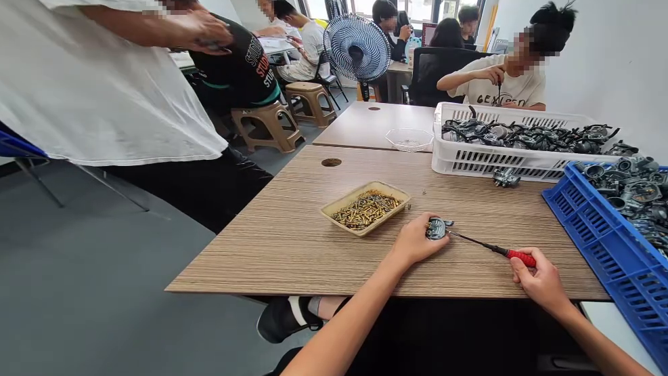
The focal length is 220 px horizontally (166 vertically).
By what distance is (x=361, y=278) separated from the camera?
1.269ft

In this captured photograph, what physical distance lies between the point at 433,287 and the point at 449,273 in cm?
4.6

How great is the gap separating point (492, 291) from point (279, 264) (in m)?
0.397

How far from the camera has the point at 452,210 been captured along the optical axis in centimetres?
48.9

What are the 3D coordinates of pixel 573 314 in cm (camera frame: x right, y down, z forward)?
(32.8, 24.5, 18.6)

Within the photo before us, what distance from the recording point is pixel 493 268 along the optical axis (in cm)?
32.2

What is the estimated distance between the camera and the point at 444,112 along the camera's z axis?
0.775 metres

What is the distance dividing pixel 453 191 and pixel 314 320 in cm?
53.6

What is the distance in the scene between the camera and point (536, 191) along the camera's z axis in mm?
486

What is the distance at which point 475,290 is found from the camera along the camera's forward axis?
0.995 ft

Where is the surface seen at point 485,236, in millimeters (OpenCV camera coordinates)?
(317, 139, 386)

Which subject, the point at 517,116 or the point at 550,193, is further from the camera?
the point at 517,116

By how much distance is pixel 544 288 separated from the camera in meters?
0.226

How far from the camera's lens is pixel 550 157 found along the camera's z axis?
0.428 m

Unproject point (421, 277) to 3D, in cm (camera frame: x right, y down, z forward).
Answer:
(14.6, 21.5, 35.4)

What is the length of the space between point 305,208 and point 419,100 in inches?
64.00

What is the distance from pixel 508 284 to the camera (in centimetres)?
29.1

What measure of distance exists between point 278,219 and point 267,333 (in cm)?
30.0

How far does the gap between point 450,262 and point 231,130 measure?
8.228ft
